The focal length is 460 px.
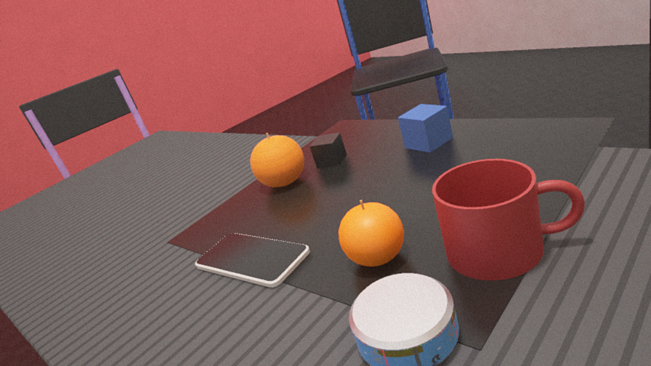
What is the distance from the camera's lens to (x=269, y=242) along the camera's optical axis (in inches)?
22.55

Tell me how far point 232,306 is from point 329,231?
5.82 inches

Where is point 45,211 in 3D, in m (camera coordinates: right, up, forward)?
(-0.594, -0.061, 0.982)

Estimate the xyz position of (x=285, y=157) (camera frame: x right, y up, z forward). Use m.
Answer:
(-0.059, 0.038, 0.687)

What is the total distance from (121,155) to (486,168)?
1.032 metres

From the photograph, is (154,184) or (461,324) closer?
(461,324)

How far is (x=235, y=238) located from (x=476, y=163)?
1.059 feet

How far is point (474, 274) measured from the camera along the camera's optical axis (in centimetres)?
42.2

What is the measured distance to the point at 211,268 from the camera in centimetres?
56.2

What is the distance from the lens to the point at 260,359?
416mm

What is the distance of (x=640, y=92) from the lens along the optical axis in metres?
2.257

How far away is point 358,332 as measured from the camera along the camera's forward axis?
36.1 cm

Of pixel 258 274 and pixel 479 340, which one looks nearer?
pixel 479 340

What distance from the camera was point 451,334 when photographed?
0.352 meters

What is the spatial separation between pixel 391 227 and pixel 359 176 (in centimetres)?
23.3

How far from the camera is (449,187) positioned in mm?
460

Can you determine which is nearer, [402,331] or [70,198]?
[402,331]
